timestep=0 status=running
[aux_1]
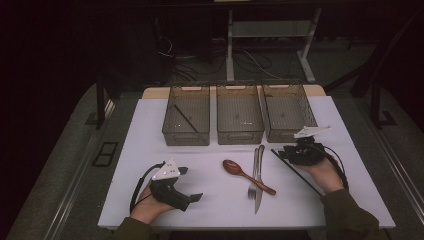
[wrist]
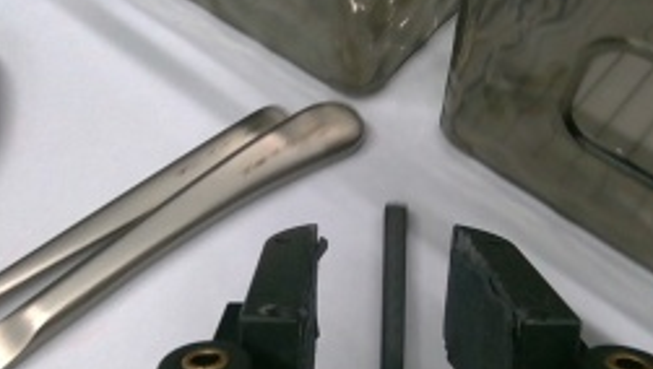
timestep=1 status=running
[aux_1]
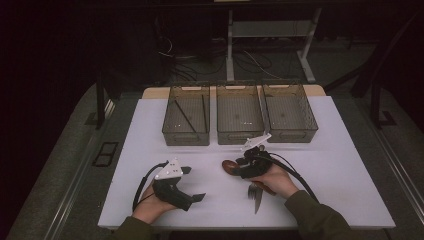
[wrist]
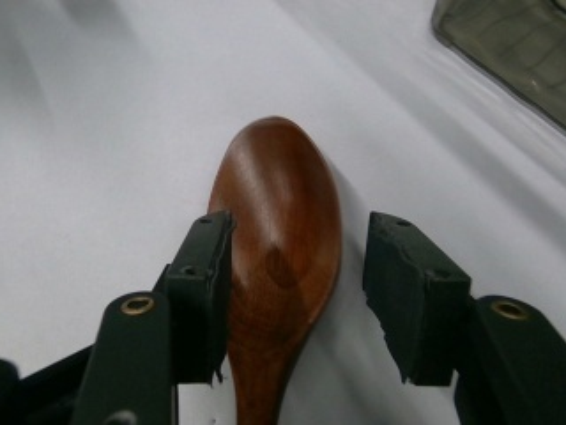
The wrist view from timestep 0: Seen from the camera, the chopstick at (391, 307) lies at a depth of 145 mm.
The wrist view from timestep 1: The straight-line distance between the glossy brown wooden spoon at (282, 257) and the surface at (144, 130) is 90 mm.
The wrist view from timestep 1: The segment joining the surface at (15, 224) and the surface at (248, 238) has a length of 103 mm.
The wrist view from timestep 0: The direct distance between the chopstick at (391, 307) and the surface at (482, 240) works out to 59 mm.
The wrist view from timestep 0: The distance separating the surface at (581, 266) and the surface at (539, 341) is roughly 90 mm.
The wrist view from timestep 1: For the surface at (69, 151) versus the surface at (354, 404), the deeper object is the surface at (69, 151).
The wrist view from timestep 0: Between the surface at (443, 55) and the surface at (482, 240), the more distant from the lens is the surface at (443, 55).
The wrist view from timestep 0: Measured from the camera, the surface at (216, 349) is 68 mm away.
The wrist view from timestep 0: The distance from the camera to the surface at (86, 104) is 190 mm.
